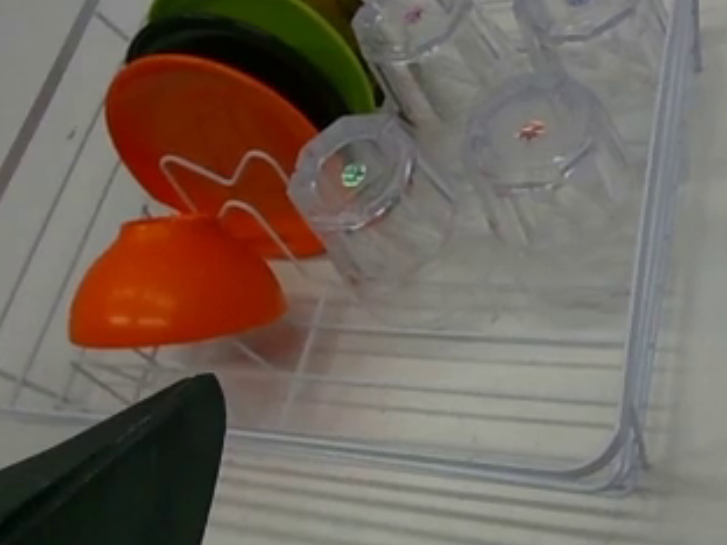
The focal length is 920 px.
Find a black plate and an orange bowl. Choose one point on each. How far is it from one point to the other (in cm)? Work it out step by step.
Black plate: at (229, 43), depth ≈ 48.2 cm
Orange bowl: at (173, 285), depth ≈ 44.5 cm
Difference in the image plane ≈ 12.7 cm
Depth difference = 48.2 − 44.5 = 3.7 cm
Total distance = √(difference in the image plane² + depth difference²) = √(12.7² + 3.7²) = 13.2 cm
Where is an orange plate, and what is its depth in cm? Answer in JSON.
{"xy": [192, 110], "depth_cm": 50.0}
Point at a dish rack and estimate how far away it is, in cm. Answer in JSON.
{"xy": [534, 397], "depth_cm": 46.4}
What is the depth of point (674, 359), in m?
0.45
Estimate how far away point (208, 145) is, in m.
0.52
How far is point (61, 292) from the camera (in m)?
0.64
